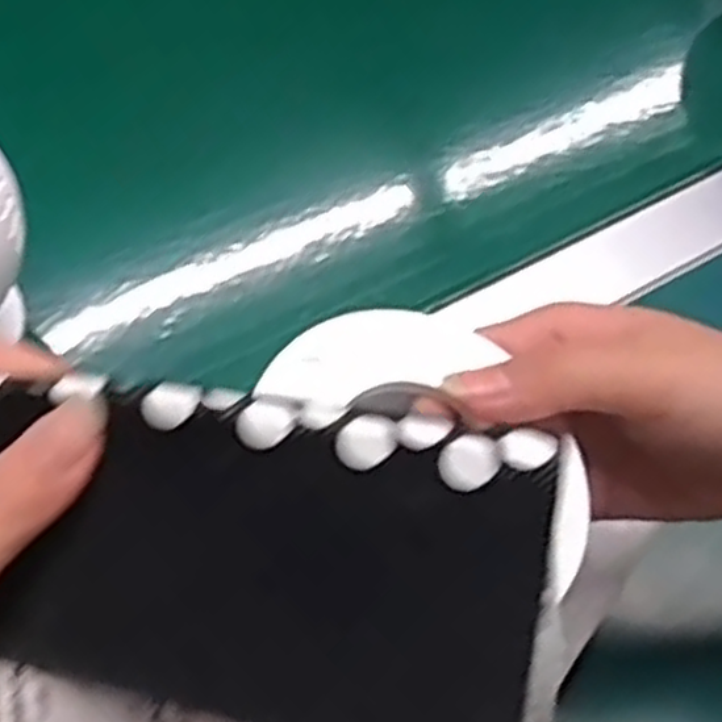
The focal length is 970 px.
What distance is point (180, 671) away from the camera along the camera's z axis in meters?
0.210

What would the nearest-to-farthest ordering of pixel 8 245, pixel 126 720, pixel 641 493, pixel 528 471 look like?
pixel 528 471
pixel 126 720
pixel 641 493
pixel 8 245

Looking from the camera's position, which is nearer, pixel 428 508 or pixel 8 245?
pixel 428 508

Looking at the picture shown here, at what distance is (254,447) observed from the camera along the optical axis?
206mm

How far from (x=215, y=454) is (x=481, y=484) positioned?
5.6cm

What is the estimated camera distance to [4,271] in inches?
14.85

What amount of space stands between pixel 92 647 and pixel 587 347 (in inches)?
5.85

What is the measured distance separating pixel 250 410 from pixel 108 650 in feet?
0.201

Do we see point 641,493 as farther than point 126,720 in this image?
Yes

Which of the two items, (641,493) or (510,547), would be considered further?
(641,493)

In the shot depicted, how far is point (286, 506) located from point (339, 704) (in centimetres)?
4.1

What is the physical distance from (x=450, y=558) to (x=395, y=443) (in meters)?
0.025

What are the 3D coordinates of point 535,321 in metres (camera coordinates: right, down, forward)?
(0.050, -0.012, 0.283)

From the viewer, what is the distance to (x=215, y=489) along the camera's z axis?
208mm

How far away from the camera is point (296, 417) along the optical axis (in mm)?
207

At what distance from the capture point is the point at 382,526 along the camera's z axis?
0.202 meters

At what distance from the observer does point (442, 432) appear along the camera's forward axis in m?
0.205

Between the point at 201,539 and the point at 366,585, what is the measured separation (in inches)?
1.45

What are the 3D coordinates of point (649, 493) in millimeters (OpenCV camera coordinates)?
(86, 39, 301)

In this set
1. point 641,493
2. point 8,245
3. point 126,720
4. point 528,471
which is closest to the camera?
point 528,471

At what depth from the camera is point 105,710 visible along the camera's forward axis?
0.224 meters

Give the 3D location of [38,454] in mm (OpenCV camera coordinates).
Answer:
(-69, 20, 202)

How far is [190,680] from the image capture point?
210mm
